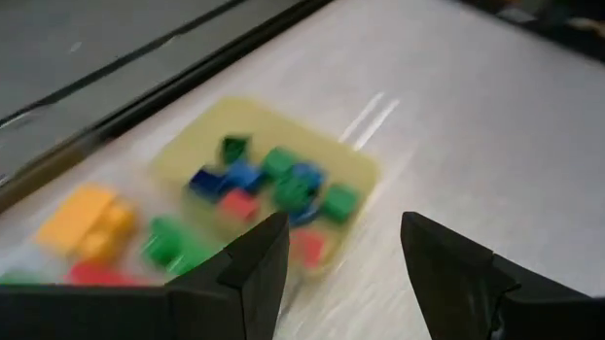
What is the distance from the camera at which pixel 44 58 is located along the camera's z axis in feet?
4.334

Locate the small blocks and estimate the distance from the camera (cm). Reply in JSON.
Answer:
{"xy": [276, 180], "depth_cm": 32.8}

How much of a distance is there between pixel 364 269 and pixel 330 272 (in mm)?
35

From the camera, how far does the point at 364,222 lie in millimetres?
342

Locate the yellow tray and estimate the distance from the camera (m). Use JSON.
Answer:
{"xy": [257, 123], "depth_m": 0.392}

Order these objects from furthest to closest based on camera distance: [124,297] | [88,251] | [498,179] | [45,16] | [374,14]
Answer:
[45,16] → [374,14] → [498,179] → [88,251] → [124,297]

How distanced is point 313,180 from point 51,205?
273mm

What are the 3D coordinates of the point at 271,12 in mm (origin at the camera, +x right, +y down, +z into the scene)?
(-53, -272, 544)

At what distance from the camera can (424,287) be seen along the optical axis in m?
0.085

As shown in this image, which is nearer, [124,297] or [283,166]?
[124,297]

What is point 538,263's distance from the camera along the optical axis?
331mm

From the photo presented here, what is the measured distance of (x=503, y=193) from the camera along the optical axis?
0.379 meters

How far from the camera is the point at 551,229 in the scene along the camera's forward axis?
0.356 m

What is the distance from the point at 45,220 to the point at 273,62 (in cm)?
34.7

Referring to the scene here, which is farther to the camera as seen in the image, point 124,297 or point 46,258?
point 46,258

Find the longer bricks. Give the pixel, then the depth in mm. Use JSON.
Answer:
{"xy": [86, 219], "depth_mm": 287}

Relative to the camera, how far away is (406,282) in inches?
12.18

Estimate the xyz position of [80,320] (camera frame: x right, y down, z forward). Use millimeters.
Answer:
(-25, 17, 36)

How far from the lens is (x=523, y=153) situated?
16.45 inches

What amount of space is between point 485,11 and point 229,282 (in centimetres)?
76.7
